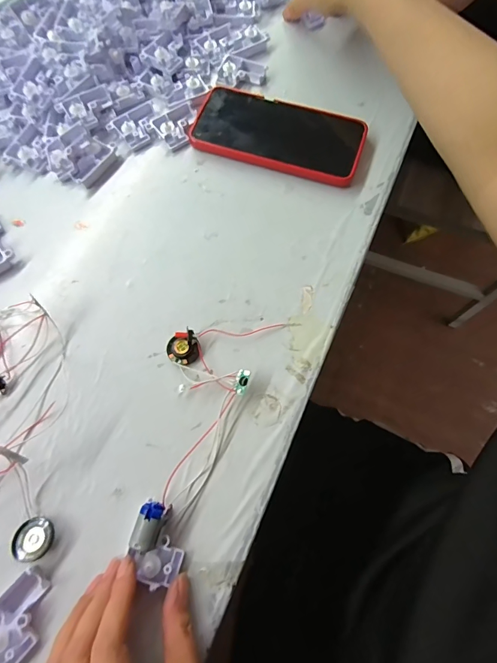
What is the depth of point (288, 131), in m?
0.360
